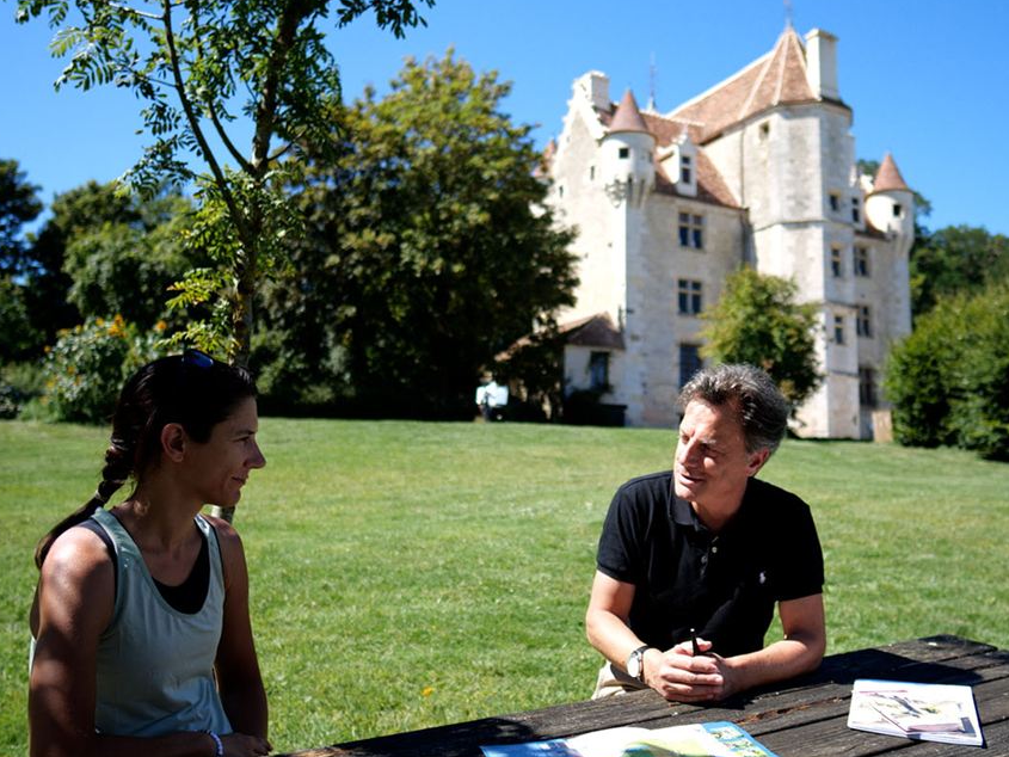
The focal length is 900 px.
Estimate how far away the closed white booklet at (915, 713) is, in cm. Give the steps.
Edge pixels: (850, 704), (979, 716)
True span ≈ 37.9 cm
Span in the image = √((979 - 850)² + (716 - 704)²) = 130 px
Depth = focal length × true span / span in the image = 900 × 37.9 / 130 = 262.4 cm
